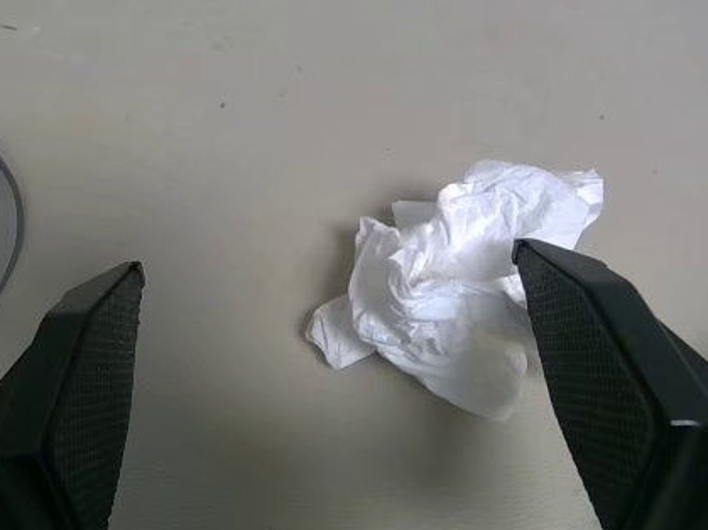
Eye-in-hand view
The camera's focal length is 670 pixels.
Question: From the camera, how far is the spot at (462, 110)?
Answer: 167 millimetres.

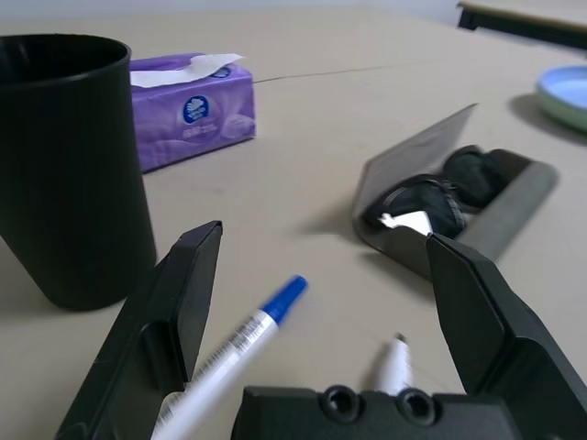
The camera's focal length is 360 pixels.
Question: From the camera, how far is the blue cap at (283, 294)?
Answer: 195 millimetres.

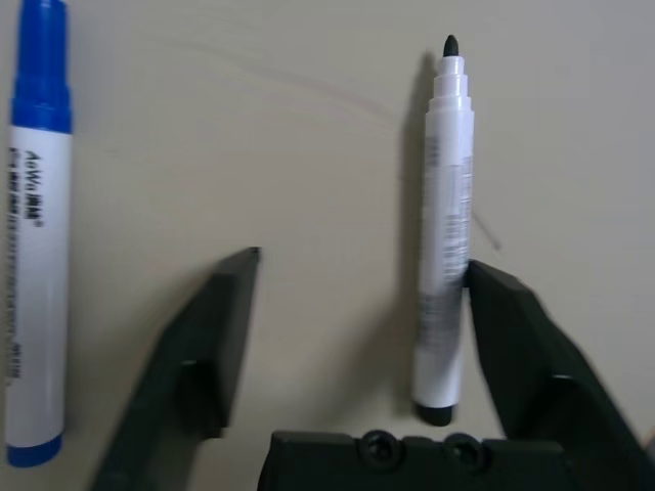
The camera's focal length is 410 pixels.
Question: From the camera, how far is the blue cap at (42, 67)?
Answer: 105 millimetres.

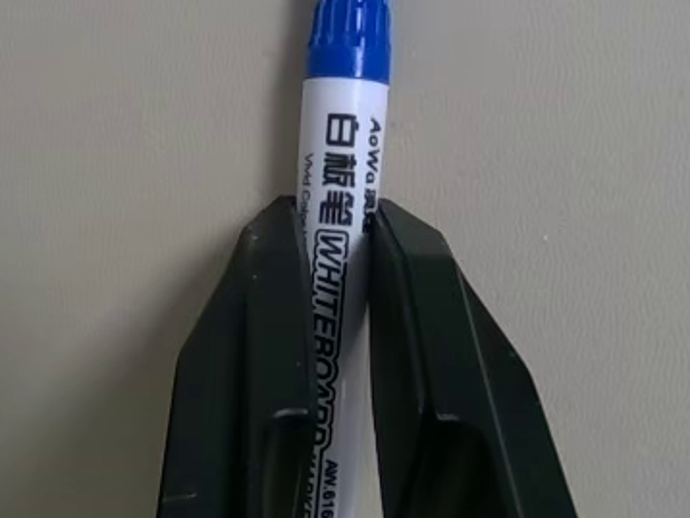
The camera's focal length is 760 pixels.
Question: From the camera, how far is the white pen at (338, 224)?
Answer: 112 millimetres.

